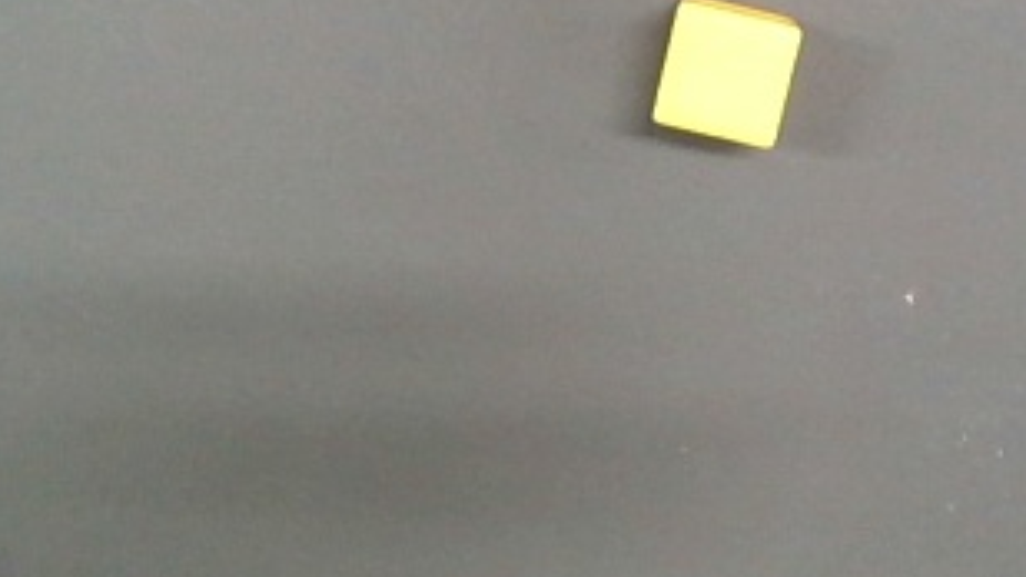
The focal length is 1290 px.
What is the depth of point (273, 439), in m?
0.600
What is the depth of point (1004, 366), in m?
0.581
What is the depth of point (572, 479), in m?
0.598
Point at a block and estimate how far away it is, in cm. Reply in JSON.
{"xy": [728, 74], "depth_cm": 51.5}
